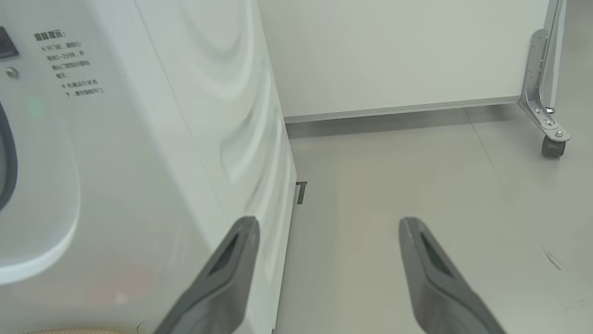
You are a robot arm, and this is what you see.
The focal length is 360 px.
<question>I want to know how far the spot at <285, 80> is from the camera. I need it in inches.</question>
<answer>approximately 34.8 inches</answer>
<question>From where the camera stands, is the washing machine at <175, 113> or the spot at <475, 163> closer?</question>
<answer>the washing machine at <175, 113></answer>
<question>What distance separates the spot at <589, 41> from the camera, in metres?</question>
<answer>approximately 1.191 metres</answer>
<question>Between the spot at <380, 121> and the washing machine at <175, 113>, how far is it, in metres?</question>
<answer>approximately 0.759 metres</answer>
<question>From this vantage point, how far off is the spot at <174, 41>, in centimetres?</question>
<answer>approximately 31.5 centimetres</answer>
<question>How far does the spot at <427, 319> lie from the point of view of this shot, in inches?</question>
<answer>approximately 3.1 inches</answer>
